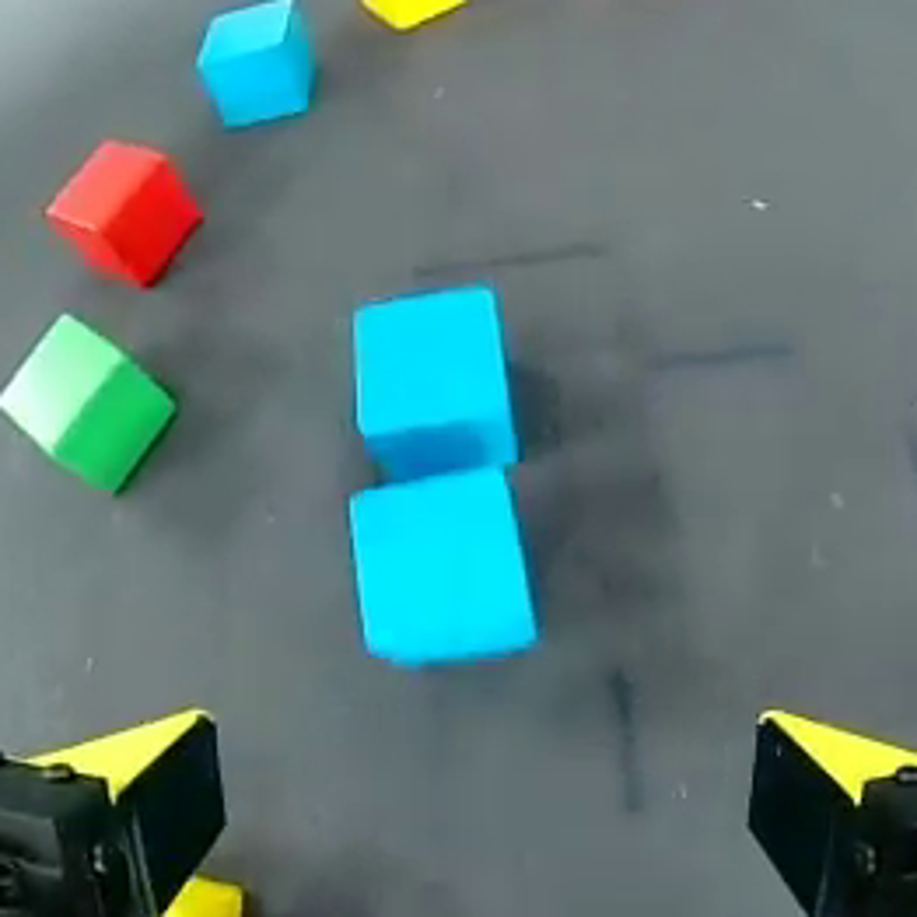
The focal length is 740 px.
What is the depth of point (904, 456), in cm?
16.3
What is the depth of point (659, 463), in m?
0.167
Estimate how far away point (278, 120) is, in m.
0.222
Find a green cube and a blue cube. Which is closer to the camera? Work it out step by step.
Green cube: pixel (82, 400), depth ≈ 15.2 cm
Blue cube: pixel (439, 558), depth ≈ 13.1 cm
Compare the depths: 13.1 < 15.2
Closer: blue cube
